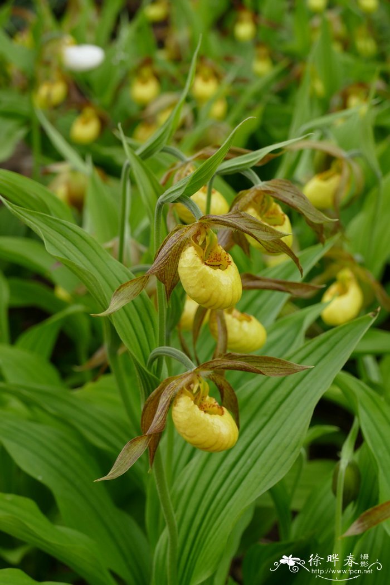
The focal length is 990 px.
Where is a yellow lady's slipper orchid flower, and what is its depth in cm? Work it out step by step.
Location: (209, 273)
Edge pixels: (192, 239), (227, 308)
Apparent size = sqrt((227 - 192)^2 + (308 - 239)^2) = 77 px
Real size ≈ 4.0 cm
Distance = focal length * real size / apparent size = 990 * 4.0 / 77 = 51.4 cm
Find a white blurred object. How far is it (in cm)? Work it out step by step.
Location: (82, 57)
Edge pixels: (62, 58), (104, 55)
Apparent size = sqrt((104 - 62)^2 + (58 - 55)^2) = 42 px
Real size ≈ 4.4 cm
Distance = focal length * real size / apparent size = 990 * 4.4 / 42 = 103.7 cm
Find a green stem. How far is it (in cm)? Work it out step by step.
Location: (158, 456)
Edge pixels: (158, 201), (170, 582)
Apparent size = sqrt((170 - 158)^2 + (582 - 201)^2) = 381 px
Real size ≈ 22.2 cm
Distance = focal length * real size / apparent size = 990 * 22.2 / 381 = 57.7 cm
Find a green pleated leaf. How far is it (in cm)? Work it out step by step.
Location: (172, 119)
Edge pixels: (147, 158), (201, 38)
Apparent size = sqrt((201 - 147)^2 + (158 - 38)^2) = 132 px
Real size ≈ 8.0 cm
Distance = focal length * real size / apparent size = 990 * 8.0 / 132 = 60.0 cm
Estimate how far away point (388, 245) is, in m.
0.894
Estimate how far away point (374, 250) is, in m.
0.906
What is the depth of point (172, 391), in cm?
52.6
